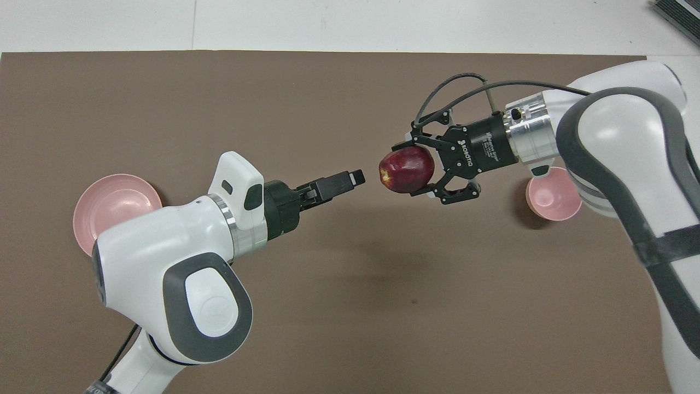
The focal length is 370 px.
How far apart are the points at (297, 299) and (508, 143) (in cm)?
56.9
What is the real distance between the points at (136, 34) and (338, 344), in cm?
89.9
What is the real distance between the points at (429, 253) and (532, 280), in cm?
24.5
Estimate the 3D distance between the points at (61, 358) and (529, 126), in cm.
102.3
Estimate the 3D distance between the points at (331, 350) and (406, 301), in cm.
19.9
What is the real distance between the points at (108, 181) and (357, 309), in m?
0.642
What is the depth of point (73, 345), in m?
0.820
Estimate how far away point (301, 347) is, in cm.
83.2
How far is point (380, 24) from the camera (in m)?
0.946
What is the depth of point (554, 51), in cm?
93.7
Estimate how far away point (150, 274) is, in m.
0.381
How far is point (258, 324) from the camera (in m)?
0.840
